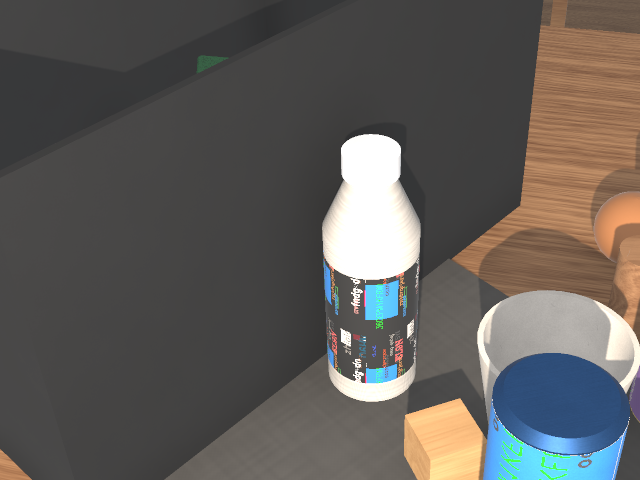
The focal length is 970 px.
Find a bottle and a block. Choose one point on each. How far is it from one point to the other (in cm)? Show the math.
Bottle: at (371, 273), depth ≈ 49.7 cm
Block: at (444, 443), depth ≈ 49.0 cm
Difference in the image plane ≈ 9.3 cm
Depth difference = 49.7 - 49.0 = 0.7 cm
Straight-line distance = sqrt(difference in the image plane^2 + depth difference^2) = sqrt(9.3^2 + 0.7^2) = 9.3 cm
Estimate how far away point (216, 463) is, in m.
0.526
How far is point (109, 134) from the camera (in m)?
0.392
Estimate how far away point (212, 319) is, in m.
0.492
